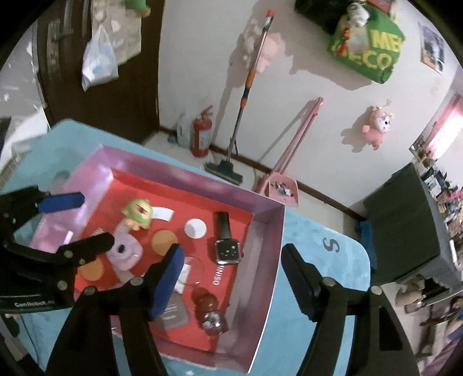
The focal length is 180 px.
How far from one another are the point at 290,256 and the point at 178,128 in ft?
4.28

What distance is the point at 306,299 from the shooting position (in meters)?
0.07

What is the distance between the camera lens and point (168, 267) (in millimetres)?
87

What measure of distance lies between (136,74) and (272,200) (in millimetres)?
1151

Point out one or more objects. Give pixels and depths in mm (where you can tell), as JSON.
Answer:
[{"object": "dark door", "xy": [87, 95]}, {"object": "mop", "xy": [240, 115], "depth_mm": 880}]

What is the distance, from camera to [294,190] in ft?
4.01

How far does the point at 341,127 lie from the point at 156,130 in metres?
1.40

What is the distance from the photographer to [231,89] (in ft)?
3.02

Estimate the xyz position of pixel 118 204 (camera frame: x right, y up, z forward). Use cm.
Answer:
(-18.9, -0.6, 25.2)

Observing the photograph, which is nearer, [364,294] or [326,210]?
[364,294]

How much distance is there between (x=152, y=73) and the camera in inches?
35.29

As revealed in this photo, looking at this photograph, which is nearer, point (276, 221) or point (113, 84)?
point (276, 221)

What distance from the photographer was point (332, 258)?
0.28 metres

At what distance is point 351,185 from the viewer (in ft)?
3.63

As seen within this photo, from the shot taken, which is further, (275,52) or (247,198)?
(275,52)

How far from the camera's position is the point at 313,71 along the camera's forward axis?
0.66m

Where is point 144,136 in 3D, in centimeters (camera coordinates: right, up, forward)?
(-69.6, 51.5, 123.4)

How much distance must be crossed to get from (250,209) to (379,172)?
121.0 cm
